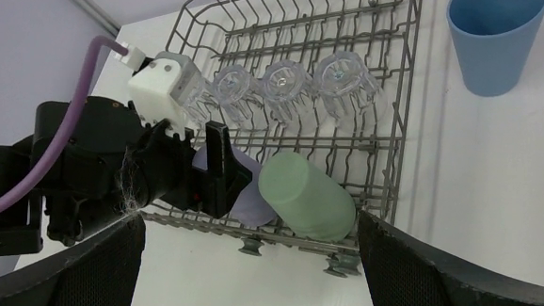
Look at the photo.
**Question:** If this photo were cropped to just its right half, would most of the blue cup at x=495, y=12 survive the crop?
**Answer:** yes

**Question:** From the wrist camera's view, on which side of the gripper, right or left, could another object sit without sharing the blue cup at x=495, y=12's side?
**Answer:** left

